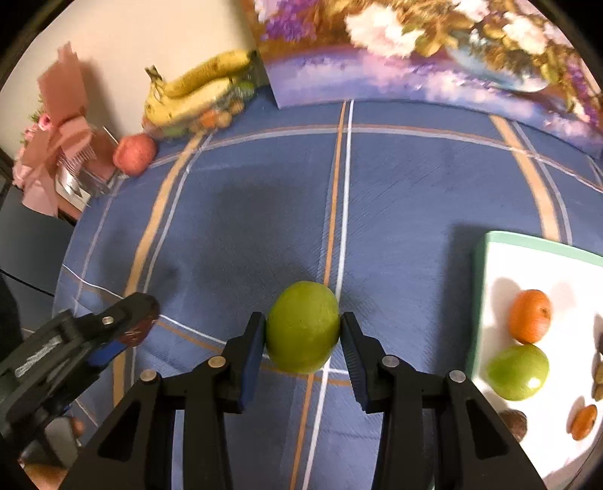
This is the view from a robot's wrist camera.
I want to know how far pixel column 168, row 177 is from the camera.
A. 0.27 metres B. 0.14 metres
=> A
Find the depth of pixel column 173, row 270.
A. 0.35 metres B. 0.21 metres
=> B
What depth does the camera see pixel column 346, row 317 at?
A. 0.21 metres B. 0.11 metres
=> B
